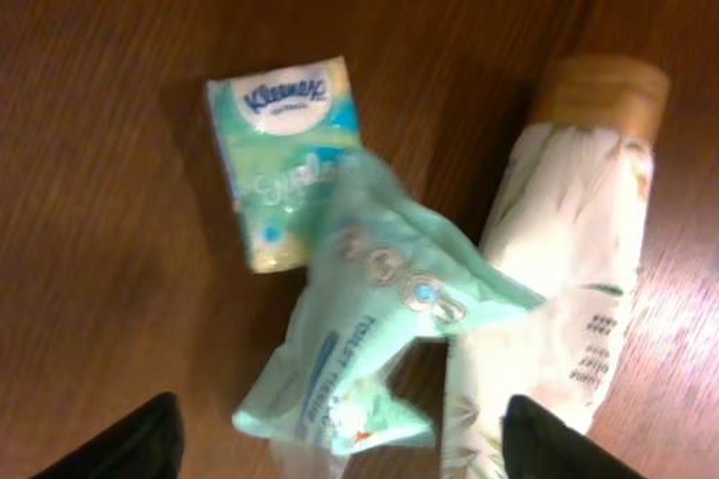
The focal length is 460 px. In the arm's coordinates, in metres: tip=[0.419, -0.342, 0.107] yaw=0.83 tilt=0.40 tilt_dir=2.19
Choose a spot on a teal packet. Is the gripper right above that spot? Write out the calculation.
Teal packet: at (282, 111)
Spot straight below the gripper: (324, 345)
Offset right in the image: about -0.016 m
Offset up in the image: about 0.086 m
Image right, in the arm's axes = (cos(yaw), sin(yaw)) = (cos(0.83), sin(0.83)) = (0.675, 0.738)
Image up, in the arm's axes = (-sin(yaw), cos(yaw)) = (-0.738, 0.675)
Move = offset right * image right + offset up * image up = -0.016 * (0.675, 0.738) + 0.086 * (-0.738, 0.675) = (-0.074, 0.046) m
Goal = tip + move = (0.419, -0.342) + (-0.074, 0.046) = (0.345, -0.296) m
Distance to move = sqrt((-0.074)^2 + 0.046^2) = 0.087 m
Lined up (within 0.02 m)? 0.087 >= 0.02, so no
